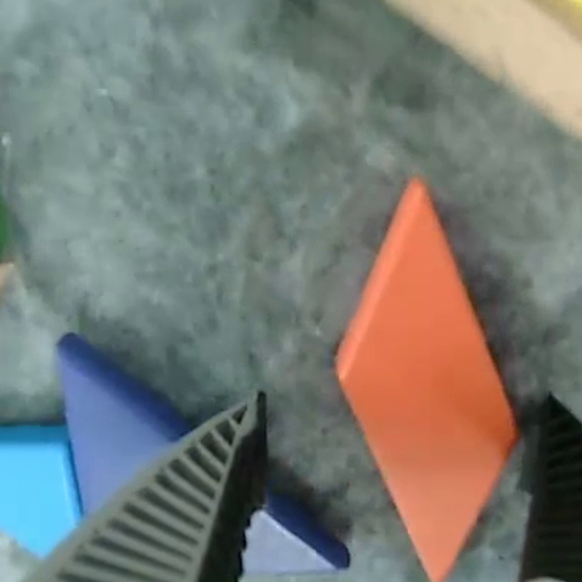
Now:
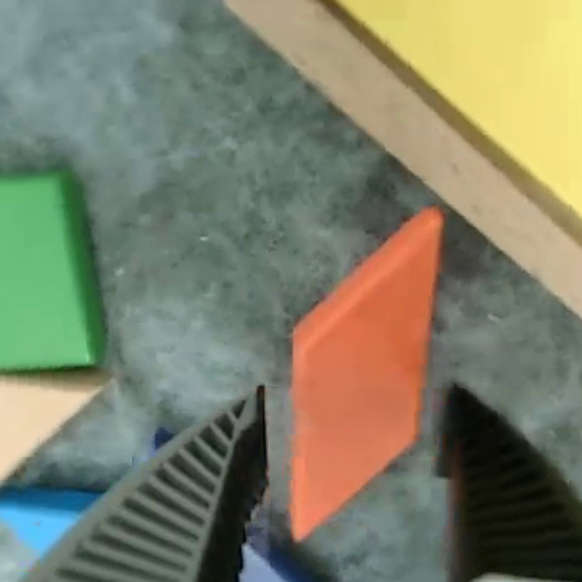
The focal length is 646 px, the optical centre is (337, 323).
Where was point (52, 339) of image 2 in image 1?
out of view
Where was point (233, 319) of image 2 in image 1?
[151, 191]
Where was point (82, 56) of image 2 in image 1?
out of view
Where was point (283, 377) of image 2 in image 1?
[223, 264]
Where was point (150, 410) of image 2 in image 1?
[68, 316]
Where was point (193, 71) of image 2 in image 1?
out of view
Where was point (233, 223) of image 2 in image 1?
[132, 63]
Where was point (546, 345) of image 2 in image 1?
[538, 183]
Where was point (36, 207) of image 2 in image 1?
out of view
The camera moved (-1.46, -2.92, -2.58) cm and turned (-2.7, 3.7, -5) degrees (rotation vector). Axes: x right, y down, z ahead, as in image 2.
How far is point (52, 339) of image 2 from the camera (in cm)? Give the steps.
Match in image 1: out of view, so can't triangulate
Depth by eye ≈ 12.4 cm
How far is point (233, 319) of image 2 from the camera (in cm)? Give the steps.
Match in image 1: (151, 191)
Lens distortion: small
Corrected for the turn = (151, 191) rotated by (2.7, -3.7, 5) degrees = (117, 138)
Parallax in y = 138 - 319 = -181 px
Pixels from centre = 138 - 323 = -185 px
Depth = (focal length · move down - pixels from centre · move ahead) / parallax = (646 · (-2.92) - (-185) · (-2.58)) / (-181) = (-1886.32 - 477.3) / (-181) = -2363.62 / (-181) = 13.1 cm
